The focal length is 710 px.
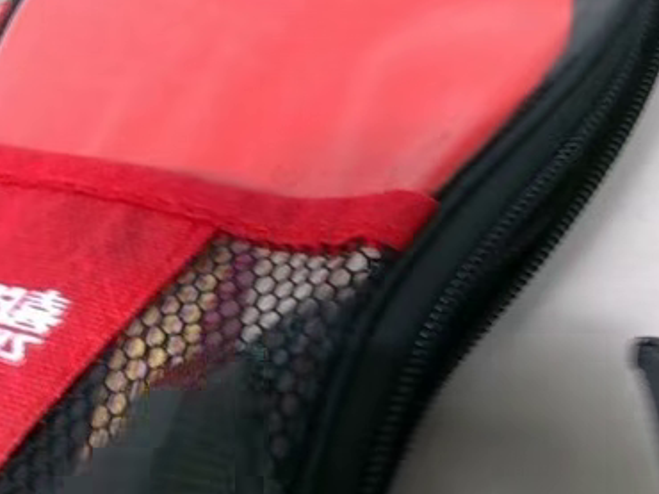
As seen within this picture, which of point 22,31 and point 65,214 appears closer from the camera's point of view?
point 65,214

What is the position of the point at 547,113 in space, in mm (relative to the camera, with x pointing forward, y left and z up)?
(121, -38, 23)

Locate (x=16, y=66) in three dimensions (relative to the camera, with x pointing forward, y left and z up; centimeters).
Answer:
(18.9, 8.0, 4.6)

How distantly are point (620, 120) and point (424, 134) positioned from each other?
3.6 cm

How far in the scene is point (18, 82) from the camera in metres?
0.185

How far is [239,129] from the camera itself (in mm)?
141

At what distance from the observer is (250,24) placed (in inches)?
6.31

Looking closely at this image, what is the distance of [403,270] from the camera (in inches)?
4.46

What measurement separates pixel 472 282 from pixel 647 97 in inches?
1.93

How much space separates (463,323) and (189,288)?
0.048 metres

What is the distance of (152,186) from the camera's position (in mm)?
136

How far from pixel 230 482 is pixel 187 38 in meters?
0.108

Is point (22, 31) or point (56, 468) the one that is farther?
point (22, 31)

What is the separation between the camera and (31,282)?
136 mm

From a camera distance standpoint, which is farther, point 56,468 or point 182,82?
point 182,82

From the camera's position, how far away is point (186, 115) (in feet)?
0.489

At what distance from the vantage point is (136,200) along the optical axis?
5.31 inches

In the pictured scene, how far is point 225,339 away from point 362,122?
0.155 feet

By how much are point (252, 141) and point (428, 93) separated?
0.115ft

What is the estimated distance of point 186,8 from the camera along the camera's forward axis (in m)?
0.172

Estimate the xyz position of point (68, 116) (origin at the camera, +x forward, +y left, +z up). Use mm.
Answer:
(170, 61, 30)
